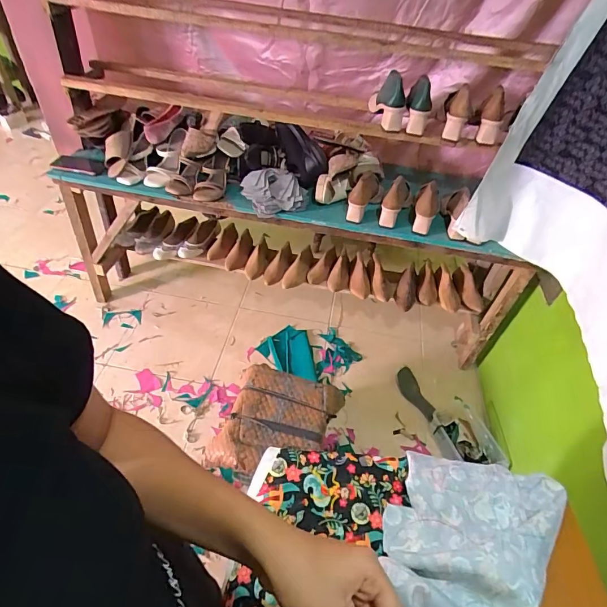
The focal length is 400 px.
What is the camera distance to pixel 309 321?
1777mm

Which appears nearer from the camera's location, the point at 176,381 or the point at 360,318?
the point at 176,381

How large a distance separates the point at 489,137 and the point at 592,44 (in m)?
0.276

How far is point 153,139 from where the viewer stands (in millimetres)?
1320

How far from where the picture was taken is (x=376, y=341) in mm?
1729

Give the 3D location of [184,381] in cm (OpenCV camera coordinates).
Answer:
(-44.8, 29.3, 152.2)

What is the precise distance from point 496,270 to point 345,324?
2.104ft

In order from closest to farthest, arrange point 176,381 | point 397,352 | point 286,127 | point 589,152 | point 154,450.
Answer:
point 154,450 < point 589,152 < point 286,127 < point 176,381 < point 397,352

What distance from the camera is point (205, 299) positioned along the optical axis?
1824mm

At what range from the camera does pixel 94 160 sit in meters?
1.390

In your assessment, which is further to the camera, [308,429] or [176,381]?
[176,381]

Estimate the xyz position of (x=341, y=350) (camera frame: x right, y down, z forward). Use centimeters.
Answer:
(16.0, 19.6, 169.4)

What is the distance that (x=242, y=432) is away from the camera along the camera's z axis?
1.095 meters

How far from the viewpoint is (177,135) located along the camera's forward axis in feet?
4.294

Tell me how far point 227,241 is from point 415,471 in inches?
53.00

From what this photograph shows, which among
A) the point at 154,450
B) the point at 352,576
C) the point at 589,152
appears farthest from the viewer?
the point at 589,152

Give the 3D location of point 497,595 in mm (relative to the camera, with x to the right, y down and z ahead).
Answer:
(224, 337, 467)

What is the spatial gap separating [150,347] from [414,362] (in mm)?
1090

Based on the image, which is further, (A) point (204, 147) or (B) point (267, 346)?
(B) point (267, 346)

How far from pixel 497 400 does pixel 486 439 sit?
0.503 ft

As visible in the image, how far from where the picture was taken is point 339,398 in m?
1.236

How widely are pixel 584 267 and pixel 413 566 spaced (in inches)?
36.66

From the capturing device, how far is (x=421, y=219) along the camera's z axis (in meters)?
1.202
